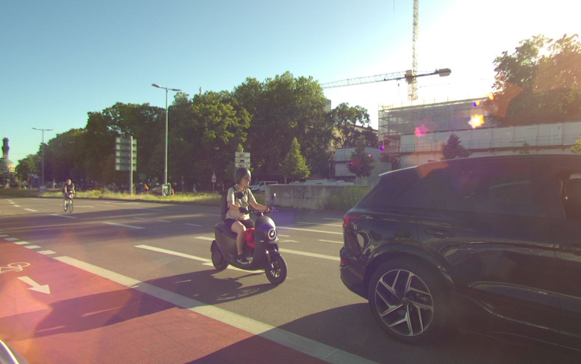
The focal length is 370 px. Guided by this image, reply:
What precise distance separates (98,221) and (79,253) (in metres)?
7.22

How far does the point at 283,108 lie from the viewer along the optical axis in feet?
262

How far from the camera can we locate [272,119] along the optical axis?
78.4 meters

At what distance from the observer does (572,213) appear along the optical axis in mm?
2581

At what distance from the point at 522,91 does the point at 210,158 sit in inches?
2037

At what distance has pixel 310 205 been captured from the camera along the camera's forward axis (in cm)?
1693

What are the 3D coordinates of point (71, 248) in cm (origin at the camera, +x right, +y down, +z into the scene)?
(-499, 147, 884)

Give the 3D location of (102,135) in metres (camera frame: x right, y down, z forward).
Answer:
(-39.77, -9.51, 81.56)

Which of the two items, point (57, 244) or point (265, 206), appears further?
point (57, 244)

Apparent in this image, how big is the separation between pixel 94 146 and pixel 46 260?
82850 millimetres

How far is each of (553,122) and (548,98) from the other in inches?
689

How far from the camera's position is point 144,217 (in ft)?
54.3

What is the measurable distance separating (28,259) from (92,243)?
6.02 ft

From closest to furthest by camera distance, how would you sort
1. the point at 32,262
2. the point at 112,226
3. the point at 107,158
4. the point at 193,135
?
the point at 32,262 → the point at 112,226 → the point at 193,135 → the point at 107,158

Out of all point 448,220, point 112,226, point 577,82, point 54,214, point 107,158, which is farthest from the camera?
point 107,158

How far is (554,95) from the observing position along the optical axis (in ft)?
150

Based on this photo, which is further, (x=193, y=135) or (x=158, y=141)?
(x=158, y=141)

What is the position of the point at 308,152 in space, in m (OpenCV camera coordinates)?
(3.71, -5.86, 76.97)

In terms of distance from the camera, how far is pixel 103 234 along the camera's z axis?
36.4 ft

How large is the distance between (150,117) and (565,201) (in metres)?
81.4

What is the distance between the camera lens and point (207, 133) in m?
60.2

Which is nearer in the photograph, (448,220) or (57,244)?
(448,220)

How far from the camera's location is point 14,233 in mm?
11854
